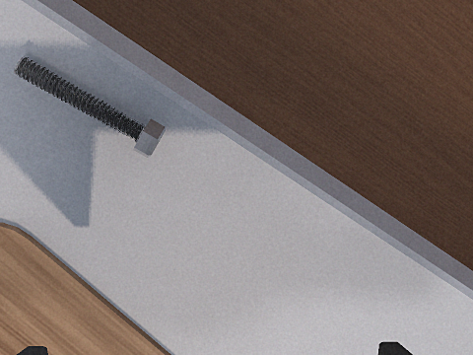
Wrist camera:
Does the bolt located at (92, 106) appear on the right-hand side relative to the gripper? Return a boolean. False
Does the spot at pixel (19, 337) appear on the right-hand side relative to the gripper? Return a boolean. False
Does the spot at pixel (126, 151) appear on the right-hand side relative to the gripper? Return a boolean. False
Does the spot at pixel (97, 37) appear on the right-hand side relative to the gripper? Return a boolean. False
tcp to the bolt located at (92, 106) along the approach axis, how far 32 millimeters from the fingertips.
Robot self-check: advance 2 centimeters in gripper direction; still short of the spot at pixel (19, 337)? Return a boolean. True
